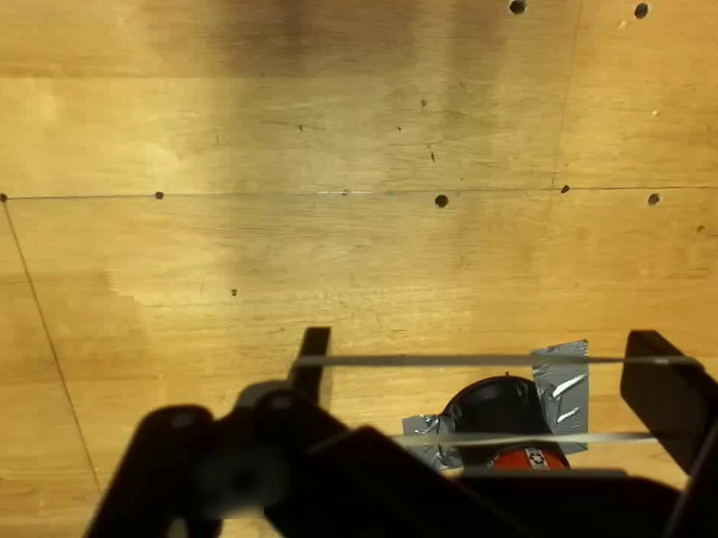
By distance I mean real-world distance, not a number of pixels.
Question: What's the length of the vector from pixel (66, 304) to pixel (285, 134)? Roughly is fine.
Answer: 213 mm

Question: Report the depth value at pixel (402, 66). Roughly is fine.
Answer: 351 mm

Question: Camera distance of pixel (220, 199)? Roughly is fine.
Answer: 386 mm

Question: Please report the distance between the lens and pixel (556, 174). Roughly is fine.
Answer: 389 mm

Question: What's the straight distance from pixel (220, 199) over to pixel (402, 66)? Roughly is fine.
Answer: 153 mm

Question: Say how far pixel (513, 278) is from pixel (181, 29). Roughly is fine.
Answer: 287 mm

Question: hey which is further back, pixel (513, 278) or pixel (181, 29)
Answer: pixel (513, 278)

Question: Tell me how far into the scene pixel (285, 134) sits, measured from the camera. Roughly is fine.
Answer: 368 mm

